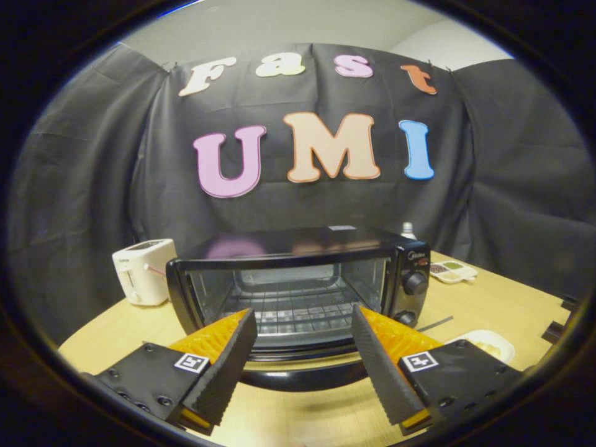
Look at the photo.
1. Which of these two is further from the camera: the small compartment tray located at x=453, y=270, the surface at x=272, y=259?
the small compartment tray located at x=453, y=270
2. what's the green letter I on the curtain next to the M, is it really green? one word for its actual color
Blue
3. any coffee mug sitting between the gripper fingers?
No, there's nothing held between the fingers.
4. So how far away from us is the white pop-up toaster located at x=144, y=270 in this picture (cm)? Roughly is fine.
37 centimeters
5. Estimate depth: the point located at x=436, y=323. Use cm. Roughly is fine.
28 centimeters
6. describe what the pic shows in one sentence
A fisheye view of a two-finger gripper in front of a black toaster oven on a light wood table, with a white appliance to the left, dishes to the right, and colorful letters reading "Fast UMI" on a black curtain behind.
